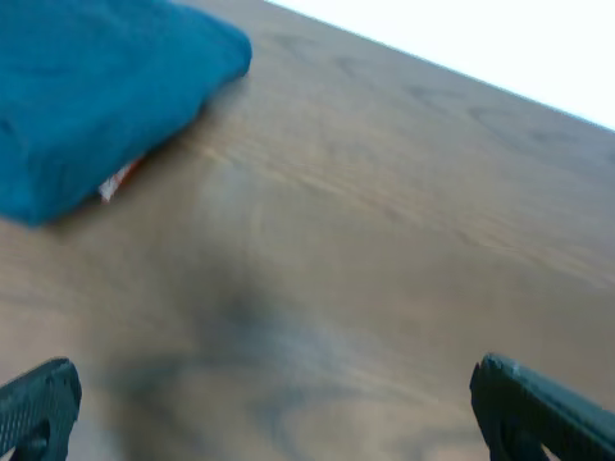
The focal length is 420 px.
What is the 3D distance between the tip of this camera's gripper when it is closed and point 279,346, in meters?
0.228

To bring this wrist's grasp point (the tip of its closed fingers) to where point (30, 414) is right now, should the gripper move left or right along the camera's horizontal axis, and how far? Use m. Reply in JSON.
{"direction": "left", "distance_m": 0.044}

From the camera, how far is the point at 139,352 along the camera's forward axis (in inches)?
10.97

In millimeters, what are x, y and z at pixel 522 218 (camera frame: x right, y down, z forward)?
(249, -14, 502)

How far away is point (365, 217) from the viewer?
422 mm

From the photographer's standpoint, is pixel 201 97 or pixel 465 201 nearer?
pixel 201 97

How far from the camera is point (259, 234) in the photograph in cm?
36.8

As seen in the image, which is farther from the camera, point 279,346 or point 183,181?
point 183,181

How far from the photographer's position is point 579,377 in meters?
0.395

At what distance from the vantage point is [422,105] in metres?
0.574

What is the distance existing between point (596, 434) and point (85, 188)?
0.286 m

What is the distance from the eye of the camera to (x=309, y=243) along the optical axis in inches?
14.97

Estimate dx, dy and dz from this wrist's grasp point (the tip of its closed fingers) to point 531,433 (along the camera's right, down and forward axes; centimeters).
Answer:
(4.8, 0.3, -1.8)

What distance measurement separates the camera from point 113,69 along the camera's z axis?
10.93 inches

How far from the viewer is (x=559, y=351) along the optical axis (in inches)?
15.96

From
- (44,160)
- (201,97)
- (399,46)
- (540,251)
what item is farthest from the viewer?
(399,46)

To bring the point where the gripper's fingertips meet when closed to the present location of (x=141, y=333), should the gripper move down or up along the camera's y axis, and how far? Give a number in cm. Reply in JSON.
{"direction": "down", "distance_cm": 3.9}

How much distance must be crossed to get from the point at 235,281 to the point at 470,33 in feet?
1.723

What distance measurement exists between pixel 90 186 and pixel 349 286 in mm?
222

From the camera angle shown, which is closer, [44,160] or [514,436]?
[514,436]

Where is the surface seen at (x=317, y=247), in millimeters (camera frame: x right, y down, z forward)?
(8, 16, 381)

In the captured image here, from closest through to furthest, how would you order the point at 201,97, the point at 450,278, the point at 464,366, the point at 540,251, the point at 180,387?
the point at 180,387 < the point at 201,97 < the point at 464,366 < the point at 450,278 < the point at 540,251

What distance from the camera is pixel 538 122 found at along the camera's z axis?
2.137ft

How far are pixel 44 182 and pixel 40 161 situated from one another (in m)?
0.014

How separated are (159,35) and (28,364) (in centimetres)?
25.3

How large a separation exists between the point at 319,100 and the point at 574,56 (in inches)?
16.01

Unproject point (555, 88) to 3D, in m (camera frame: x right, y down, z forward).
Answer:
(0.385, -0.221, 0.672)
